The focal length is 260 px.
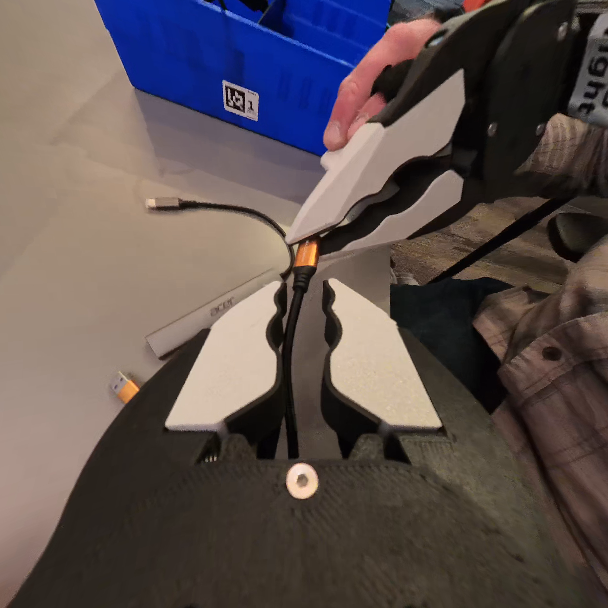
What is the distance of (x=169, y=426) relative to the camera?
0.204 feet

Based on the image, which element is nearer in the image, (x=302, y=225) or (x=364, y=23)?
(x=302, y=225)

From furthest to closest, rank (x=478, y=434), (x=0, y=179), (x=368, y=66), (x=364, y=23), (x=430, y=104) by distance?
(x=364, y=23) > (x=0, y=179) > (x=368, y=66) > (x=430, y=104) > (x=478, y=434)

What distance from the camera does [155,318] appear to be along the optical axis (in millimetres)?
210

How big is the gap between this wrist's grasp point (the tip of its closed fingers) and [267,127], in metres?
0.271

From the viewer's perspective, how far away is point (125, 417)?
0.064 meters

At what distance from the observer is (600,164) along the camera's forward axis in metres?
0.258

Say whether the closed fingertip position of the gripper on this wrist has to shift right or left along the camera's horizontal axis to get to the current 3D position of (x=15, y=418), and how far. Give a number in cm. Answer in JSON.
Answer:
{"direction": "left", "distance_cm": 18.7}

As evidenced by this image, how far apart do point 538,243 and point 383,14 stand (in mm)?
1766

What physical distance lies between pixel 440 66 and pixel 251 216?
203 mm

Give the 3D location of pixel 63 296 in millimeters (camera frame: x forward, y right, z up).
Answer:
(200, -188, 6)

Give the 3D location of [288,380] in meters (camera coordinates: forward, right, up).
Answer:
(0.113, -0.007, -0.034)

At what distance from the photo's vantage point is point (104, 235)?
0.226 metres

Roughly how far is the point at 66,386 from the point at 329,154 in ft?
0.769

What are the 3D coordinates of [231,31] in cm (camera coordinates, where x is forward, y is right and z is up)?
(23.4, -6.7, 24.9)

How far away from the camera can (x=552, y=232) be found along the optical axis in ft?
1.017

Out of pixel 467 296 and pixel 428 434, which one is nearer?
pixel 428 434

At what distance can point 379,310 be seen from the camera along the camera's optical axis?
103 mm

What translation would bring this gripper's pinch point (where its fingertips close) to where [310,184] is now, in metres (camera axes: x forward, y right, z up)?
(0.169, 0.007, 0.136)

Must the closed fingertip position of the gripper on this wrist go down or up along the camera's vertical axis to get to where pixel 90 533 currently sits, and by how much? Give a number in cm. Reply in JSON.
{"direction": "down", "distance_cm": 5.2}

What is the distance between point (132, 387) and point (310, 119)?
1.047ft

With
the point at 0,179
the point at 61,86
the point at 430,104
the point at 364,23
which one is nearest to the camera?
the point at 430,104

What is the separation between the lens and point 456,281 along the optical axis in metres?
0.383

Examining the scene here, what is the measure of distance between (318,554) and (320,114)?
350mm

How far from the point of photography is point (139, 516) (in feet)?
0.146

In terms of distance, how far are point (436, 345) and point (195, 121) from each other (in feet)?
1.309

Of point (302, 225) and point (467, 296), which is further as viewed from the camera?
point (467, 296)
